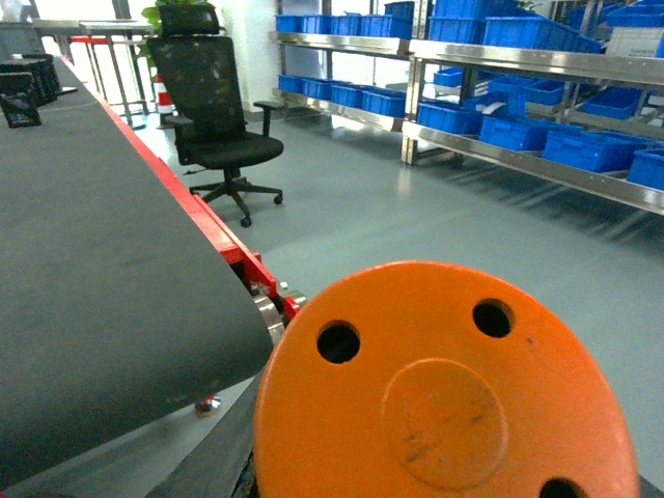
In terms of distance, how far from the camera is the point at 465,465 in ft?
0.21

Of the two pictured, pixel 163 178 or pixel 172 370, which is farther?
pixel 163 178

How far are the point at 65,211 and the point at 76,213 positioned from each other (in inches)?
0.96

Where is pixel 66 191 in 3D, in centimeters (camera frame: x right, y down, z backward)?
(-50.5, -12.5, -77.1)

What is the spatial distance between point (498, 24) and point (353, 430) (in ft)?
9.20

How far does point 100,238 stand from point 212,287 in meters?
0.23

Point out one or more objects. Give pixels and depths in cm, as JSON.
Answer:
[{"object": "round orange cap", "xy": [446, 404], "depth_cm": 6.9}]

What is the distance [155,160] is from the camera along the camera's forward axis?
0.93 meters

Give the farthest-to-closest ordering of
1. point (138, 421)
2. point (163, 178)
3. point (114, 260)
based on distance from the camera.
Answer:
point (163, 178)
point (114, 260)
point (138, 421)

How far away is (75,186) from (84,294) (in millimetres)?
409

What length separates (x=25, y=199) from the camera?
28.91 inches

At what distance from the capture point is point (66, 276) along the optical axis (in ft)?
1.71

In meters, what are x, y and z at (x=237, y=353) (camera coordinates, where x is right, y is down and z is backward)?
(-0.111, 0.103, -0.454)

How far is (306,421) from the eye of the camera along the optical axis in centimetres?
6.9

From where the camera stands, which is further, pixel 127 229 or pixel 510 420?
pixel 127 229

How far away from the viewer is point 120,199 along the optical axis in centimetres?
74.0

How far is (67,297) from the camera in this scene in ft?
1.58

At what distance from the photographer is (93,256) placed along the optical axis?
56.4cm
